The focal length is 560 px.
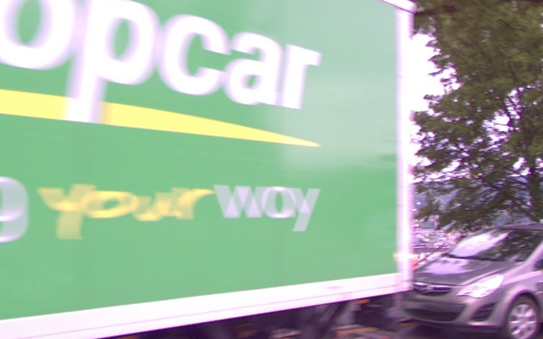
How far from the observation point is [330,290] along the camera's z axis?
168 inches

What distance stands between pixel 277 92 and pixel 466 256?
15.6 ft

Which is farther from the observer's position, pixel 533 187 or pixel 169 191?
pixel 533 187

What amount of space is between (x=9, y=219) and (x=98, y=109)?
0.76 metres

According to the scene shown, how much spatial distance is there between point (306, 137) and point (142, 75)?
1399 millimetres

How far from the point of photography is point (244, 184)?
379 cm

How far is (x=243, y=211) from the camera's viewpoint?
377 centimetres

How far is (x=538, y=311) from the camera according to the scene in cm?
703

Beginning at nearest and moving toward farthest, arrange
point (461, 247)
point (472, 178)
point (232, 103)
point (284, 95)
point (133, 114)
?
point (133, 114)
point (232, 103)
point (284, 95)
point (461, 247)
point (472, 178)

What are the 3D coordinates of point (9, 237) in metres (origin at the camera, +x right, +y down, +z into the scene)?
(-1.33, 0.33, 2.73)

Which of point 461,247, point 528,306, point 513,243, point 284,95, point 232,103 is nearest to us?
point 232,103

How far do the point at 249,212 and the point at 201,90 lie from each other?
0.84 metres

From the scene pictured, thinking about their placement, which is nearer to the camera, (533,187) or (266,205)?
(266,205)

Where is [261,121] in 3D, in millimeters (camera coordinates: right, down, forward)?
(-74, -318, 3931)

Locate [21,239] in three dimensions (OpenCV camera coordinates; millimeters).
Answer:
(-1283, 345, 2756)

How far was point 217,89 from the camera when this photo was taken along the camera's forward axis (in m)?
3.69

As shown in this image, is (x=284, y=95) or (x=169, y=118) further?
(x=284, y=95)

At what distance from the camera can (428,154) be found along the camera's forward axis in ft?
58.7

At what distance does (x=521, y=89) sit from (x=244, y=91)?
1273cm

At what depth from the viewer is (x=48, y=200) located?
2888 millimetres

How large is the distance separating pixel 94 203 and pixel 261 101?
143 centimetres

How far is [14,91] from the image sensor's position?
9.24 feet

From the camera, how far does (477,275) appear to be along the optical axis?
276 inches
